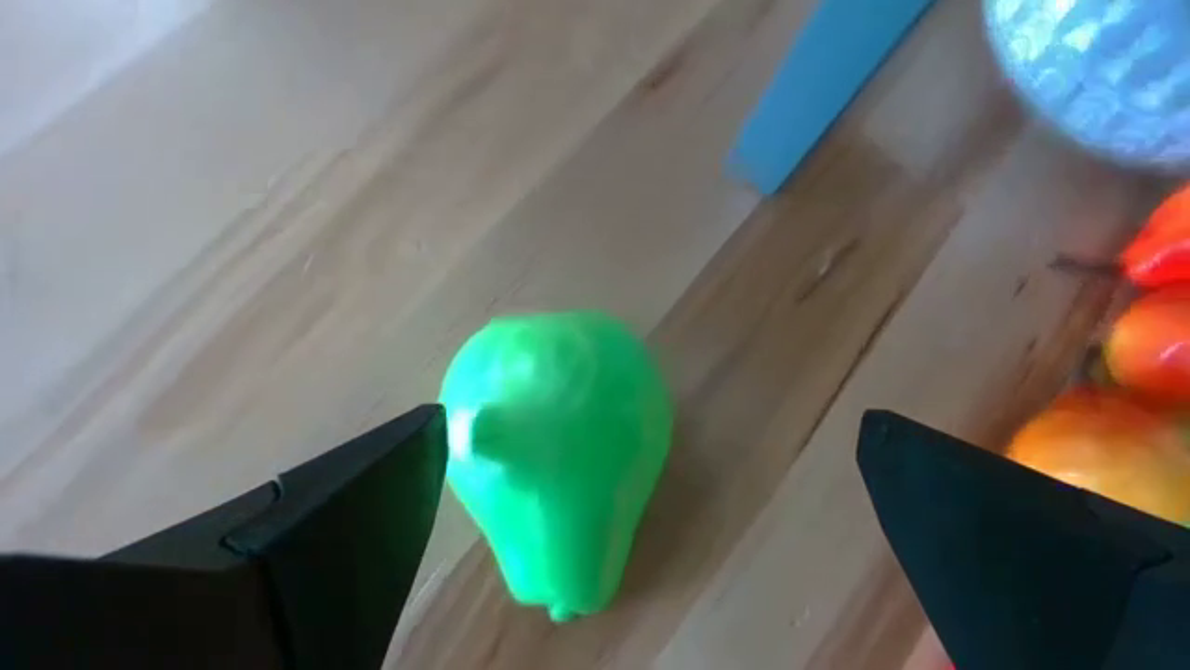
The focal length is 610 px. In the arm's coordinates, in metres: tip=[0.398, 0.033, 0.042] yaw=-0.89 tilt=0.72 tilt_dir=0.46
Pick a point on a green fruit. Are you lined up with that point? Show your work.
Green fruit: pixel (555, 456)
Going straight down, the gripper lands at: (642, 453)
Gap right in the image: about -0.017 m
Gap up in the image: about -0.002 m
Image right, in the arm's axes = (cos(yaw), sin(yaw)) = (cos(-0.89), sin(-0.89)) = (0.629, -0.777)
Image up, in the arm's axes = (-sin(yaw), cos(yaw)) = (0.777, 0.629)
Move = gap right * image right + gap up * image up = -0.017 * (0.629, -0.777) + (-0.002) * (0.777, 0.629) = (-0.012, 0.012) m
New position = tip + move = (0.398, 0.033) + (-0.012, 0.012) = (0.386, 0.045) m
Length of the move = sqrt((-0.012)^2 + 0.012^2) = 0.017 m
Lined up (within 0.02 m)? 0.017 < 0.02, so yes
